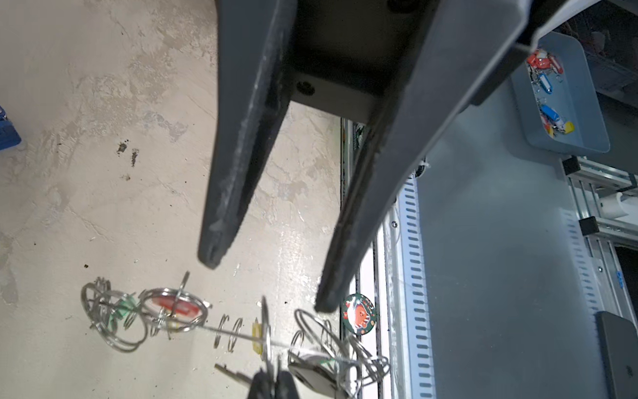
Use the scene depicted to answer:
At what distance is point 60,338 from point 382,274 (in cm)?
39.8

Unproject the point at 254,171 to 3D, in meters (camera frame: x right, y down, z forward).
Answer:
(-0.022, -0.008, 0.105)

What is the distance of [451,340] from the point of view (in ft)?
1.648

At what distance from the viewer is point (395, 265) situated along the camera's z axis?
503mm

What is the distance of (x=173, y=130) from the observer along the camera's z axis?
1.369 ft

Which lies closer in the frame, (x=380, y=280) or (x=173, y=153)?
(x=173, y=153)

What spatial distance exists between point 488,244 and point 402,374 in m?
0.267

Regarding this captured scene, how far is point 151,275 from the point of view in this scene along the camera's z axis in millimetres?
350

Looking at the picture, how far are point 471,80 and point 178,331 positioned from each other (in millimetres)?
355

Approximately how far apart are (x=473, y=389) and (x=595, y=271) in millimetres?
375

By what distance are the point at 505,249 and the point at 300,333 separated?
1.316 feet

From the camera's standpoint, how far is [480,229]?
1.976 feet

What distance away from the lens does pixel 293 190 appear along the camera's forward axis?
1.539ft

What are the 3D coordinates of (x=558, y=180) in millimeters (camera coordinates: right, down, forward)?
(475, -35, 743)

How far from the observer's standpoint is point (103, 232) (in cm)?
34.1

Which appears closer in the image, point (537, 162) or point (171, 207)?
point (171, 207)

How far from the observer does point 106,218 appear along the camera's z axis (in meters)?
0.347

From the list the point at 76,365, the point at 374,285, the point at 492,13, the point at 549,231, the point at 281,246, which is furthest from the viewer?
the point at 549,231

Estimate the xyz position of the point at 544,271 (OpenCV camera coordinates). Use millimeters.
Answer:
(382, 116, 633)

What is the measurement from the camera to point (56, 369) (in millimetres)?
285

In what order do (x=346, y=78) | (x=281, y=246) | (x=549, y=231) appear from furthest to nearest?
(x=549, y=231), (x=281, y=246), (x=346, y=78)

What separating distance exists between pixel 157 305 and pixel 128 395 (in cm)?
8.5

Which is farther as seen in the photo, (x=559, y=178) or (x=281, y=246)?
(x=559, y=178)
